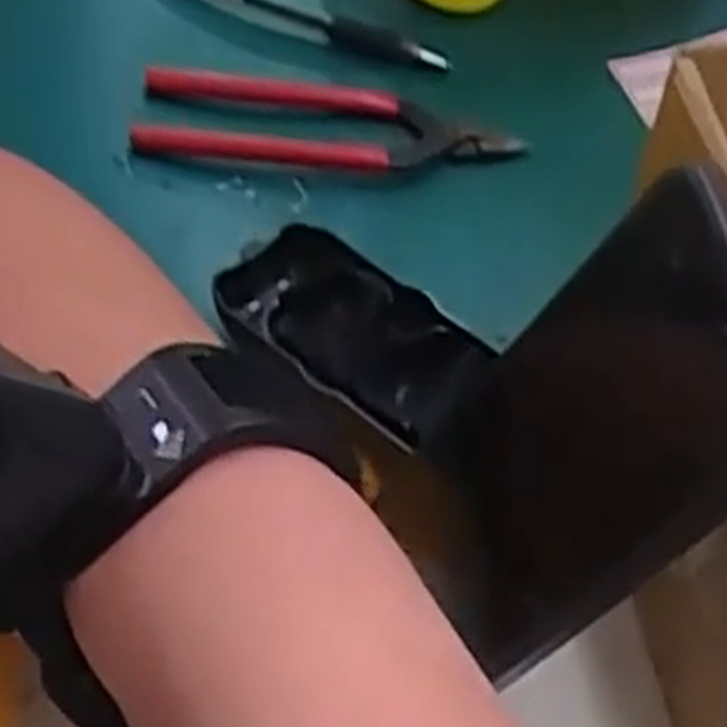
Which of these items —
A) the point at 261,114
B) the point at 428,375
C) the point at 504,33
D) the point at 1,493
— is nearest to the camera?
the point at 1,493

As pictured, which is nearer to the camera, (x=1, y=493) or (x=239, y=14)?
(x=1, y=493)

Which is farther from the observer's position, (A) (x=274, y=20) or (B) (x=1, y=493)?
(A) (x=274, y=20)

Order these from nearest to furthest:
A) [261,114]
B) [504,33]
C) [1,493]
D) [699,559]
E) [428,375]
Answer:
[1,493]
[699,559]
[428,375]
[261,114]
[504,33]

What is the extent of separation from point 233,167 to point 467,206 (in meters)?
0.092

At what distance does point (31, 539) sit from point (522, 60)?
402mm

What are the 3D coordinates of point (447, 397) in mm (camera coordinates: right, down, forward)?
(28, 11, 405)

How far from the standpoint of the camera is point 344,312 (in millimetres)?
414

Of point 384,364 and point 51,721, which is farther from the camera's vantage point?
point 384,364

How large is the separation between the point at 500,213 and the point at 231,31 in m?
0.145

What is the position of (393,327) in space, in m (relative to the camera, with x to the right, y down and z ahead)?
(0.010, -0.012, 0.407)

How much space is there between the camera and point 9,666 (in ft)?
1.142

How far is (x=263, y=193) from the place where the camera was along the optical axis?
1.569 feet

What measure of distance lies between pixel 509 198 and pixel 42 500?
0.338 meters

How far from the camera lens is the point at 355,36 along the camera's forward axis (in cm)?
52.5

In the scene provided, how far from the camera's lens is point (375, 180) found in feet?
1.582

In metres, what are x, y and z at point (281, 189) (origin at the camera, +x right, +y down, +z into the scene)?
(-0.031, -0.066, 0.482)

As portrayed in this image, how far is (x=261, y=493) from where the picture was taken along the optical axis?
0.199 meters

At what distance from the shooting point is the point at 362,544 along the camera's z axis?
0.195m

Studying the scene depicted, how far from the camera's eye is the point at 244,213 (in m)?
0.480

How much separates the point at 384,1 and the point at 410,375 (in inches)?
8.15

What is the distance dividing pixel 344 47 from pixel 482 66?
2.27 inches

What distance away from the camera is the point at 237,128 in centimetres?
49.0
